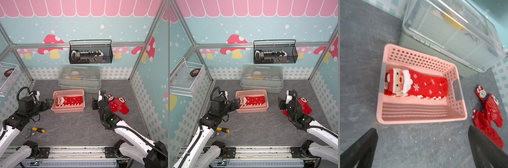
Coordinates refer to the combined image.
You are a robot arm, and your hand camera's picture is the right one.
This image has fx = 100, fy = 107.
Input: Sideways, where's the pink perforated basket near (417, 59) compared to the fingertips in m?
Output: left: 0.017 m
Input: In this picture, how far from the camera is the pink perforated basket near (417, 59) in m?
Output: 0.362 m
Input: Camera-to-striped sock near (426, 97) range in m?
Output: 0.369 m
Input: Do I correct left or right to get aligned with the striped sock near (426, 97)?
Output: right
